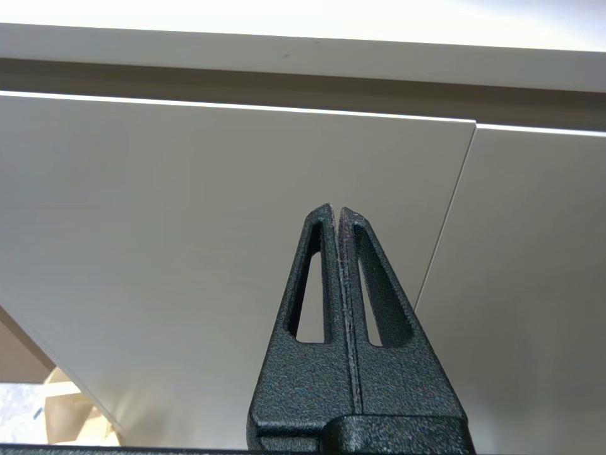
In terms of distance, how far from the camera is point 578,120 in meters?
0.267

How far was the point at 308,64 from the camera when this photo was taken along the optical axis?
0.263 metres

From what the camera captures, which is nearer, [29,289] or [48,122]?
[48,122]

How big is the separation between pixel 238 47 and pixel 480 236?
243 mm

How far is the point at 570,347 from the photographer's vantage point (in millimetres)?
447

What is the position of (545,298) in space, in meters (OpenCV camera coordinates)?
(0.235, 0.069, 0.393)

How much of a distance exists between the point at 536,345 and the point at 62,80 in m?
0.521

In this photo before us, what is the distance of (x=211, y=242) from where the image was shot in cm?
40.0

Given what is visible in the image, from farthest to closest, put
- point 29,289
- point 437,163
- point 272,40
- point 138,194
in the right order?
point 29,289 → point 138,194 → point 437,163 → point 272,40

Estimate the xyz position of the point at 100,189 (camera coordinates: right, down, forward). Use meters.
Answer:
(-0.182, -0.034, 0.369)

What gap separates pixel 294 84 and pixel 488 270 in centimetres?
24.4

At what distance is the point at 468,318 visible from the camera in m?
0.435

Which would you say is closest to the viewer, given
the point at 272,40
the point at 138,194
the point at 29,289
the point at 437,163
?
the point at 272,40

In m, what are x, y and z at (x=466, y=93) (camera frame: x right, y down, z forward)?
(0.106, -0.087, 0.267)

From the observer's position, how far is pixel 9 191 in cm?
38.5

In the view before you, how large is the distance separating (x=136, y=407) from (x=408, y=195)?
0.723 meters

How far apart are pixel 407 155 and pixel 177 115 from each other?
0.563 feet

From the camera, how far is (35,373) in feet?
3.191

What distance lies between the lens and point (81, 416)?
83.9cm

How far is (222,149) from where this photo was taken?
32.0cm

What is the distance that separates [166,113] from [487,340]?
0.405 metres

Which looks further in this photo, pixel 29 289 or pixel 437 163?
pixel 29 289

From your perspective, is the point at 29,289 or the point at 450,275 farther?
the point at 29,289
